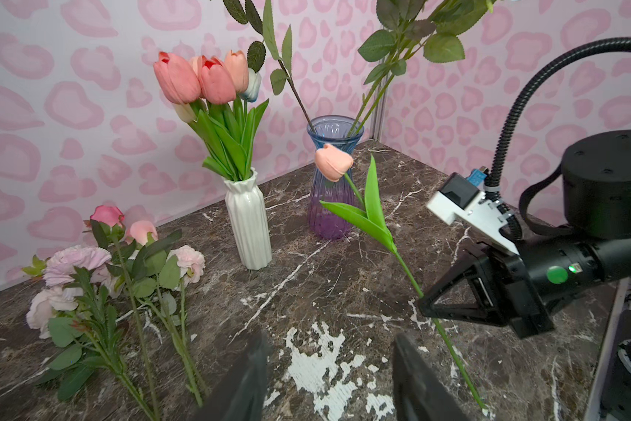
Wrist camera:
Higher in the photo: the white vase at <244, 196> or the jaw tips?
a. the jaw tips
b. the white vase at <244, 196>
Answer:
b
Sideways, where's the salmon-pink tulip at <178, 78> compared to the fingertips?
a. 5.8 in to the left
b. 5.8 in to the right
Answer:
a
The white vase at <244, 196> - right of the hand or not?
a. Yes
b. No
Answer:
b
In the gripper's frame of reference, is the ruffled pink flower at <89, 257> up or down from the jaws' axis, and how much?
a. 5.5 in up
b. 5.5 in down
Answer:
b
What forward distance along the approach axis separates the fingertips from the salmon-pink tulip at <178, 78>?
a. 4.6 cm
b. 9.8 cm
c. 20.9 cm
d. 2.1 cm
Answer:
c
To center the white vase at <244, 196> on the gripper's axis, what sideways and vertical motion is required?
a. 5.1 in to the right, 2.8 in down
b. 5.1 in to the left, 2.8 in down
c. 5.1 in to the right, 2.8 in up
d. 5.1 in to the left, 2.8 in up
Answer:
b
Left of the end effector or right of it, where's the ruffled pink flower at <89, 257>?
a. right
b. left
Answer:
b
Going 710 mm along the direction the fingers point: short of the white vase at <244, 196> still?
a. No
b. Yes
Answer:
a
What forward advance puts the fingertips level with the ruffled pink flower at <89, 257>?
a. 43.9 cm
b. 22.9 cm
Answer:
b
